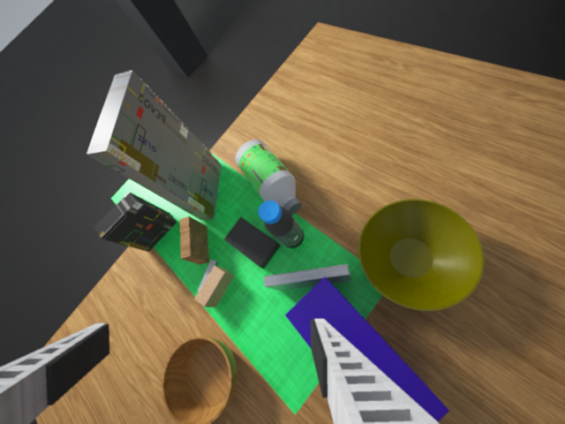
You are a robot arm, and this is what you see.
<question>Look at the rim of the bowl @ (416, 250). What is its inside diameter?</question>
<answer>~15cm</answer>
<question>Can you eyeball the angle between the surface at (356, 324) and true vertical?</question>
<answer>~90°</answer>
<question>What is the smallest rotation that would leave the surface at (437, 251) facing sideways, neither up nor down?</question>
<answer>~48°</answer>
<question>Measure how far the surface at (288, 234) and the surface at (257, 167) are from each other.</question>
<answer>~14cm</answer>
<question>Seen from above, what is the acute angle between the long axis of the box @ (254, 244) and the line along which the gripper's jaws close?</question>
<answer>~38°</answer>
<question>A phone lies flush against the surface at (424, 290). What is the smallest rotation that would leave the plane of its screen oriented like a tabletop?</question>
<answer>~45°</answer>
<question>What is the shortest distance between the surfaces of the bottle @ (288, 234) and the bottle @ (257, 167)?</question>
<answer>~1cm</answer>
